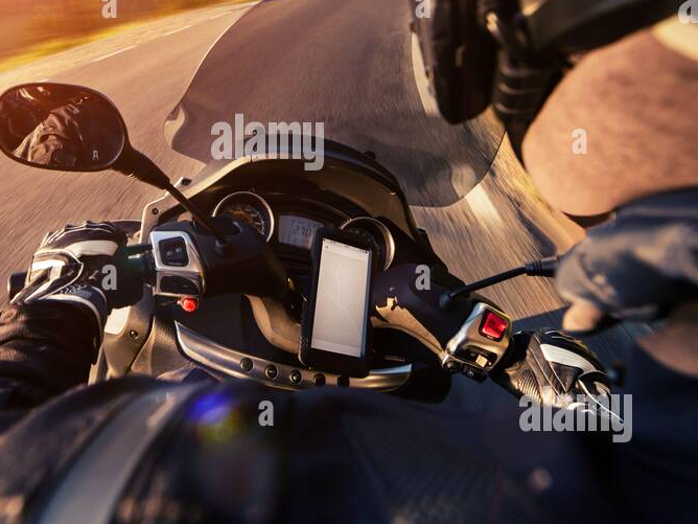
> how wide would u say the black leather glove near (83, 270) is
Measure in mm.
137 mm
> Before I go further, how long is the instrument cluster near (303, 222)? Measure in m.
0.260 m
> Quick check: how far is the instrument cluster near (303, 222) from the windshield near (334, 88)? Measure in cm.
20.3 cm
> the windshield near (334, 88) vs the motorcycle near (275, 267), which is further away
the windshield
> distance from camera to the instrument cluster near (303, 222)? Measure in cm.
104.5 cm
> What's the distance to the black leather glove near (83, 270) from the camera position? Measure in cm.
92.9 cm
